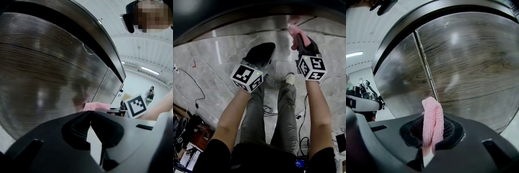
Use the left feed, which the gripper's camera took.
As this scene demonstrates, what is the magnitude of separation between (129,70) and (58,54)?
499.5cm

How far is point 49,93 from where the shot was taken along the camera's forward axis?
10.8 cm

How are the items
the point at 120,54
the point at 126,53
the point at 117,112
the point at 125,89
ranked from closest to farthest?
the point at 117,112, the point at 126,53, the point at 120,54, the point at 125,89

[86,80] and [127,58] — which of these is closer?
[86,80]

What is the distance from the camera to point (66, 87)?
13.0 centimetres

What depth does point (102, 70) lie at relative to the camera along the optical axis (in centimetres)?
18.9

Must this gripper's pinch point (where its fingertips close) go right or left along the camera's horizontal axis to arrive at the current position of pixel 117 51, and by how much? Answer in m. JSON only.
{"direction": "right", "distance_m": 0.130}

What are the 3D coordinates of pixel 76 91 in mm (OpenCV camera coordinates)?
(-30, 15, 158)

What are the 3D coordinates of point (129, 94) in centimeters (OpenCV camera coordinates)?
(337.6, 63.0, 321.4)

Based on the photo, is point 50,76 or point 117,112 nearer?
point 50,76

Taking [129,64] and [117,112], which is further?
[129,64]

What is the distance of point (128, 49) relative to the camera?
1931mm

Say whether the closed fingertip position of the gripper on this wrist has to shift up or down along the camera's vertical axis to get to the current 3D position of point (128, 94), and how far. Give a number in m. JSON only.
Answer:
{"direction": "down", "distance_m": 0.541}

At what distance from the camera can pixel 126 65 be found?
131.25 inches

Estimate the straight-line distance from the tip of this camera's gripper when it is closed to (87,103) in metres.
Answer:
0.11

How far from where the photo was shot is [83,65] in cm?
13.0

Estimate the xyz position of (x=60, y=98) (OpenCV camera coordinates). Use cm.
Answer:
(-7.2, 3.5, 13.3)

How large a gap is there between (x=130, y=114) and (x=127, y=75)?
4.89 metres

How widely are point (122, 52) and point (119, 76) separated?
12.088 ft

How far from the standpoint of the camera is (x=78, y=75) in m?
0.14

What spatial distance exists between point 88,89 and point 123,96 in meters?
4.09

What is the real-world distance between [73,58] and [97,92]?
175 millimetres

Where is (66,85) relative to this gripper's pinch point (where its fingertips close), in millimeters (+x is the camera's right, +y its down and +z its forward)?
(-65, -54, 18)

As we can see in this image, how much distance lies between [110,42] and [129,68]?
15.689ft

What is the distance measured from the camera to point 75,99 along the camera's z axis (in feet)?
0.56

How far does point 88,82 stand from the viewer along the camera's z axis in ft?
0.56

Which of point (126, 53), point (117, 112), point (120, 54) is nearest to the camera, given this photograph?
point (117, 112)
